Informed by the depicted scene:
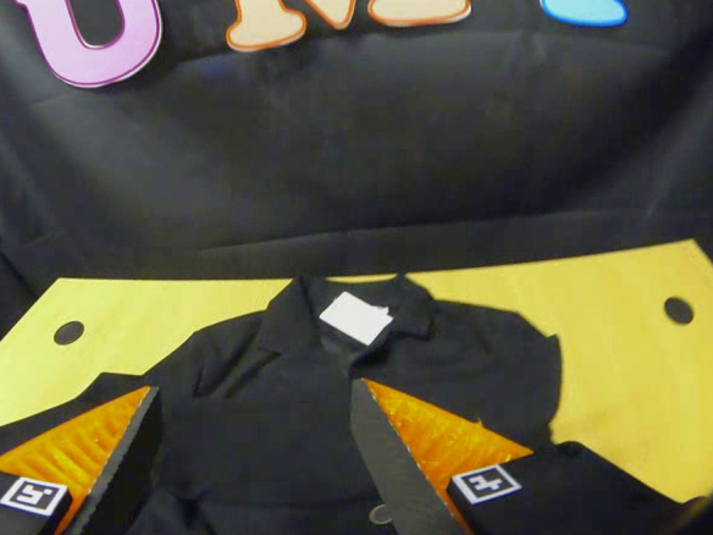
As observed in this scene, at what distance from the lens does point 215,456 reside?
308mm

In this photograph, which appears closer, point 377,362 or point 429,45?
point 377,362

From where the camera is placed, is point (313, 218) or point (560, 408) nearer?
point (560, 408)

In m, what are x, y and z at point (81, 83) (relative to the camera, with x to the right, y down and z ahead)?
(-0.436, -0.360, 0.491)

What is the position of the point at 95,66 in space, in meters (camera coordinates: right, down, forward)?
(-0.396, -0.380, 0.475)

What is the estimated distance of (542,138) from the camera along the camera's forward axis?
1.879ft

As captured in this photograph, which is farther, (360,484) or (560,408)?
(560,408)

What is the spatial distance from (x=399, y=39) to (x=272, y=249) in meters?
0.462

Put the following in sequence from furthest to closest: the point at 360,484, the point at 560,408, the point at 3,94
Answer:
the point at 3,94
the point at 560,408
the point at 360,484

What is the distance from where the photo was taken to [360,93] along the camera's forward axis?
0.538m

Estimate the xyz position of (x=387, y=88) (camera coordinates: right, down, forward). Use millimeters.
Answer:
(61, -288, 533)

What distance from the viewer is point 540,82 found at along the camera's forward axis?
51.2cm

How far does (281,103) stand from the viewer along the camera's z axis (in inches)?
21.57

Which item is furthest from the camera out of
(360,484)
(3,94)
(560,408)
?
(3,94)

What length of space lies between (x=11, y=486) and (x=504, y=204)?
2.333ft

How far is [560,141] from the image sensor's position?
1.879 feet

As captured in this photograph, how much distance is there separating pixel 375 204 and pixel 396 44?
0.290 m

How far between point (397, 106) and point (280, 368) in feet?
1.429

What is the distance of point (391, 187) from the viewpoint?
25.19 inches

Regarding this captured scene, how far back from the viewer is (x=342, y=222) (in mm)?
684

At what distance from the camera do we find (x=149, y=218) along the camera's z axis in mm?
674

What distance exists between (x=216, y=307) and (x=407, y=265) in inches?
14.33

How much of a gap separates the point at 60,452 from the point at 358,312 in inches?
16.06
